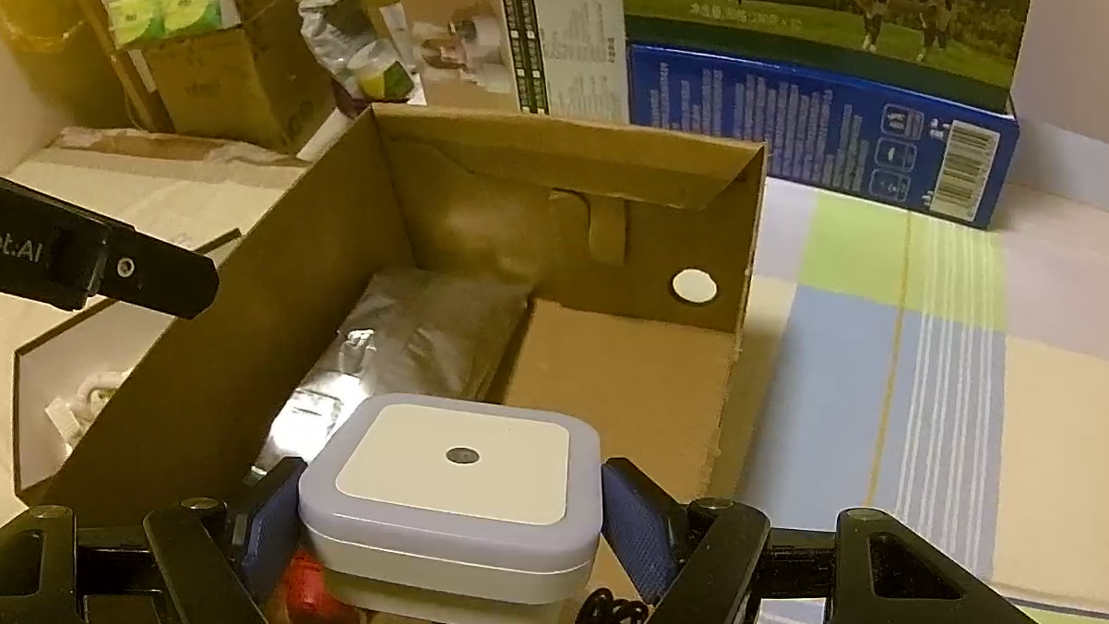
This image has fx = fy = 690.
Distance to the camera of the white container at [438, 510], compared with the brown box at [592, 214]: closer.
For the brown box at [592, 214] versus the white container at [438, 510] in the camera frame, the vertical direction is up.
